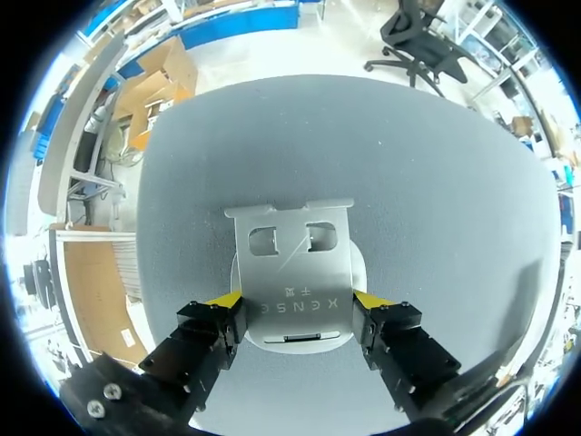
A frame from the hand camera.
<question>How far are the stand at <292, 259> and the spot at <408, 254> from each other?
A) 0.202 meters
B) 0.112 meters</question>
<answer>B)</answer>
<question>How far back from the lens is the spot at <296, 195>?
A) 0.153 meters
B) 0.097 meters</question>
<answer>A)</answer>
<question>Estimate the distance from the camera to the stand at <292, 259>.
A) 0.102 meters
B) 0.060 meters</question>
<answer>A)</answer>
